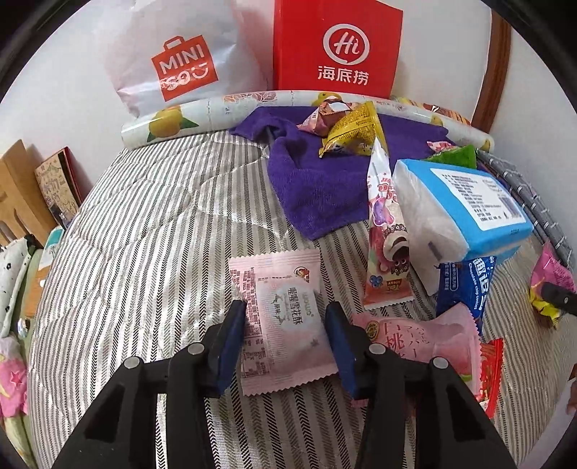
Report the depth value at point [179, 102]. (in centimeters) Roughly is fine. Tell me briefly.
25 cm or so.

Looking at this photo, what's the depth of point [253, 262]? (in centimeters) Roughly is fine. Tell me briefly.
About 14 cm from the camera.

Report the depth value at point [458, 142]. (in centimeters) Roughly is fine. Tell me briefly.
It's about 35 cm away.

